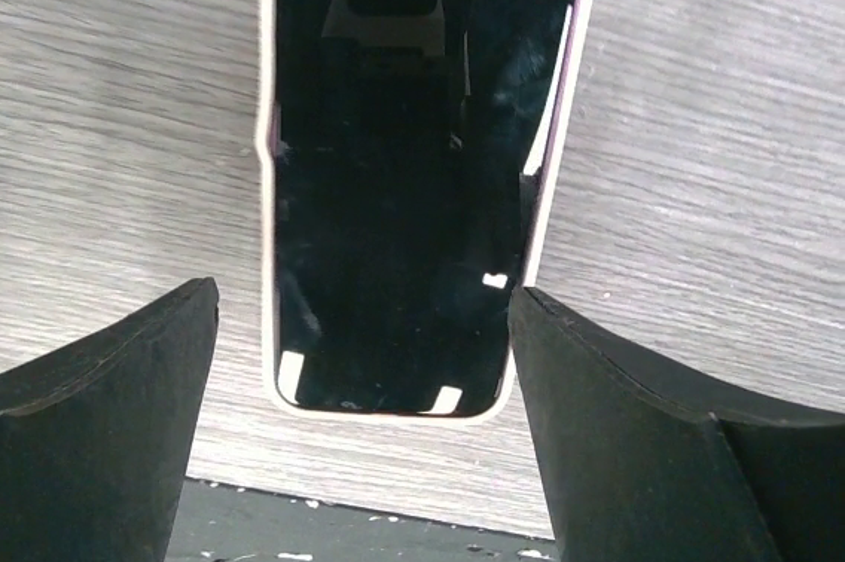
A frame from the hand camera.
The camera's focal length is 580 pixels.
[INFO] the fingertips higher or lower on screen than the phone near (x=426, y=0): lower
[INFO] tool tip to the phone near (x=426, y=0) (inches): 2.9
